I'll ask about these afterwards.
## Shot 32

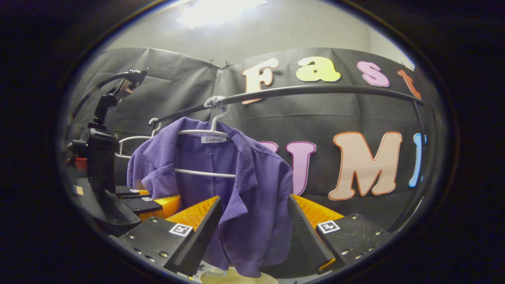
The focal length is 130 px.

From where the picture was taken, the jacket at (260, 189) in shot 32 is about 242 mm away.
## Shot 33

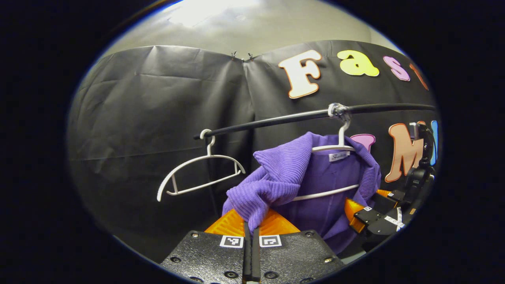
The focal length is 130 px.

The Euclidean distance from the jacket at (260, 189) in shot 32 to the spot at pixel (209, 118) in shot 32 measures 651 mm.
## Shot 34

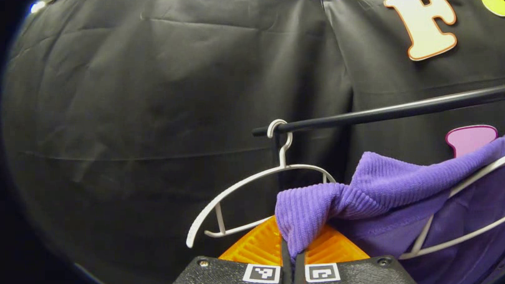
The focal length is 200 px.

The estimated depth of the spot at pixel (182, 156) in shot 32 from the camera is 236 mm.
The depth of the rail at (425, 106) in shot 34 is 142 mm.
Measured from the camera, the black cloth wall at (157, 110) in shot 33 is 363 mm away.
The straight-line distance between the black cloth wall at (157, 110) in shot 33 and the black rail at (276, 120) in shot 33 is 428 mm.
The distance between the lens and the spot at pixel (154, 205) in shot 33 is 310 mm.
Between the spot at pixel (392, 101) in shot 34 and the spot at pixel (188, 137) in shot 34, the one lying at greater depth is the spot at pixel (392, 101) in shot 34.
